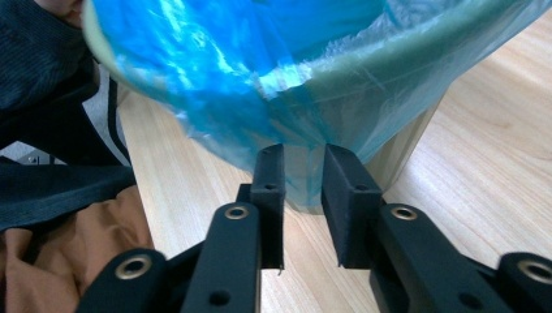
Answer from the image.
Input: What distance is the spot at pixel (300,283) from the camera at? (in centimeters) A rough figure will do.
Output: 24 centimeters
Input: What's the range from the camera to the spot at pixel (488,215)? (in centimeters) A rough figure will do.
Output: 23 centimeters
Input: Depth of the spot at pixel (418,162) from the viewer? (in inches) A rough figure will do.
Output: 10 inches
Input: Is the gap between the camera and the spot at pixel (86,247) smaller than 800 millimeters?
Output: Yes
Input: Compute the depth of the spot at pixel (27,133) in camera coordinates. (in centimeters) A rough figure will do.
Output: 39 centimeters
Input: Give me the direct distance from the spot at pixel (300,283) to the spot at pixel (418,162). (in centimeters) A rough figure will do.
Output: 15 centimeters
